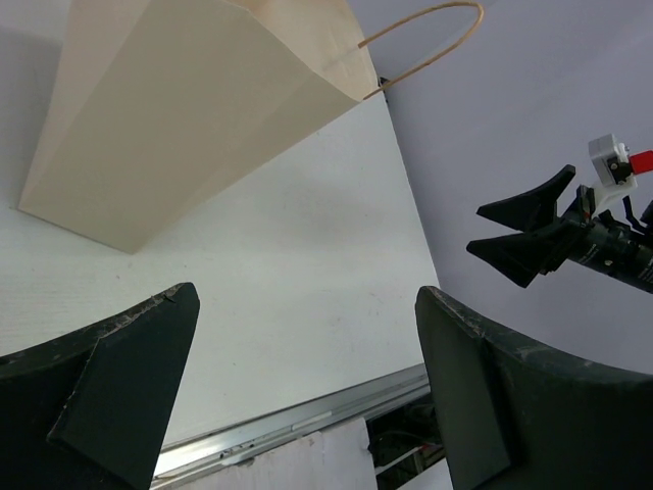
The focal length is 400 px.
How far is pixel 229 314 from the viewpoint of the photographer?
52.6 centimetres

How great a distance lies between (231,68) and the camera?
0.28 meters

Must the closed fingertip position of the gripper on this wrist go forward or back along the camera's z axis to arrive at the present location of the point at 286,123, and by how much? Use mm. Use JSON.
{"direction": "forward", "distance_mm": 185}

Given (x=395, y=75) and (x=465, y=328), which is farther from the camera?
(x=395, y=75)

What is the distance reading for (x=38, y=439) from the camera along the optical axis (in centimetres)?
6.8

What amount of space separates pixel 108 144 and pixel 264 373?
1.126 ft

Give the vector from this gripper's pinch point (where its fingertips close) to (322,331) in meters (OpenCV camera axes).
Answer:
(0.012, 0.111, 0.474)

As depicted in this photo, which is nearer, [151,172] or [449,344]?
[449,344]

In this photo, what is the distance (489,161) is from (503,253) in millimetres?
474

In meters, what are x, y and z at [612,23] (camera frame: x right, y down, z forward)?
(0.525, -0.402, 0.709)

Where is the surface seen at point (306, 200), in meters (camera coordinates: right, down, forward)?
(-0.021, -0.083, 0.690)

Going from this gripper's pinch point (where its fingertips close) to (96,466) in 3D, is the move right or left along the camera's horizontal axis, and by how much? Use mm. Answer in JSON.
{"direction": "left", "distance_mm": 43}

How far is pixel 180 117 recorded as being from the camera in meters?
0.30

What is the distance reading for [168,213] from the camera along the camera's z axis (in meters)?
0.41

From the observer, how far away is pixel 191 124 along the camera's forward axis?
1.026ft

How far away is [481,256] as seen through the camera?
1.562ft

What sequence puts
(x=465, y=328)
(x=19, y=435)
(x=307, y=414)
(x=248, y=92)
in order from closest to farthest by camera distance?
1. (x=19, y=435)
2. (x=465, y=328)
3. (x=248, y=92)
4. (x=307, y=414)

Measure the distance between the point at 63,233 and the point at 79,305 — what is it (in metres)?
0.08

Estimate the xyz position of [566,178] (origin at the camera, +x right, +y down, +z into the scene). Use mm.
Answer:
(296, -84, 473)

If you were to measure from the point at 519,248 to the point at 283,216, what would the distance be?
0.35 meters

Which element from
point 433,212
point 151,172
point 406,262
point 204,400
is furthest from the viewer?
point 433,212

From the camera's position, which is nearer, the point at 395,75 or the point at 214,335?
the point at 214,335

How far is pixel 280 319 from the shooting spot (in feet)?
1.90

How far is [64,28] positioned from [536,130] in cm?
81.3

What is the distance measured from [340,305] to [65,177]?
0.44 metres

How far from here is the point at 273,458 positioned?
0.50 m

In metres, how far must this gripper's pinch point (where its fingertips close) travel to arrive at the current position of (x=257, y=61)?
0.20
